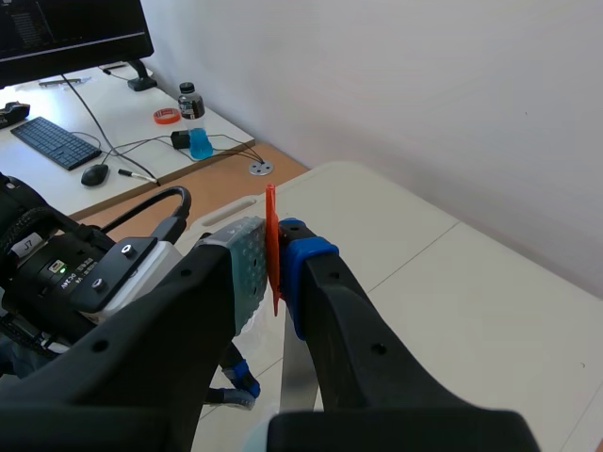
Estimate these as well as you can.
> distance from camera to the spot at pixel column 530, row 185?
62.5 centimeters
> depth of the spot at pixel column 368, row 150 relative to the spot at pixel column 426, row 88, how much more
19.3 centimeters
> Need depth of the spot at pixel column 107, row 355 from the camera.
6.2 centimeters
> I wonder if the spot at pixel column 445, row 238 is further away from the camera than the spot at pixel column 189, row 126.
Nope
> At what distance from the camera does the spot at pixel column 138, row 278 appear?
16.6 centimeters
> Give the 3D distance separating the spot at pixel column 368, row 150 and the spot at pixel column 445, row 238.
36.8 centimeters
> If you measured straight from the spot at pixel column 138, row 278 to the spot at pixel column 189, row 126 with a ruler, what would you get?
103.8 centimeters
